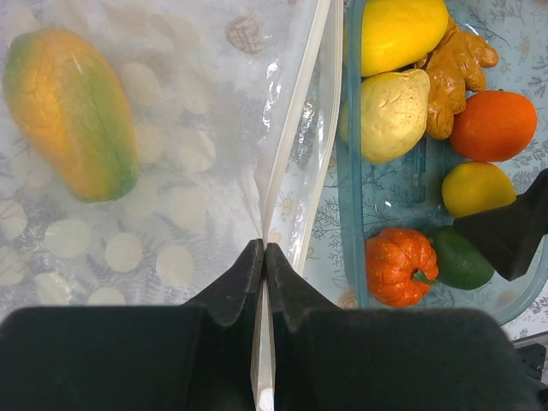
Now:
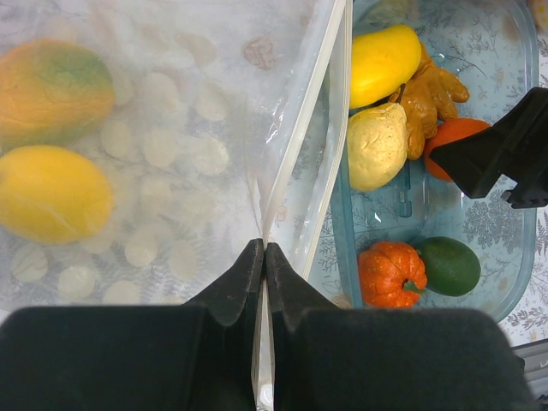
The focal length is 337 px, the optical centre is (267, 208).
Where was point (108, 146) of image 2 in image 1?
hidden
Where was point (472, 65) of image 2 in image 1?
[494, 35]
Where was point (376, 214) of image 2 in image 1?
[388, 202]
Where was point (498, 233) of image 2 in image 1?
hidden
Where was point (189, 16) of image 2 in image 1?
out of view
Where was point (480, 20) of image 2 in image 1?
out of view
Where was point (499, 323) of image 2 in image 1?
[520, 311]
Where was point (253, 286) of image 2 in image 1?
on the gripper
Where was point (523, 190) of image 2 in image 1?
out of view
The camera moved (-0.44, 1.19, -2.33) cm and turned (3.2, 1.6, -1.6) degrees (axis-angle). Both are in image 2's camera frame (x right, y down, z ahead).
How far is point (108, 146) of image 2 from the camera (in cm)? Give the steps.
In image 1: hidden, so can't triangulate
Depth by eye ≈ 28.7 cm
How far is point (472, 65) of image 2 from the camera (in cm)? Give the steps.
In image 1: (494, 35)
Lens distortion: small
Without the rotation = (494, 35) rotated by (-3.2, -1.6, 1.6) degrees = (479, 67)
Disparity in x = 479 − 472 = 7 px, too small to triangulate
Depth by eye ≈ 42.0 cm
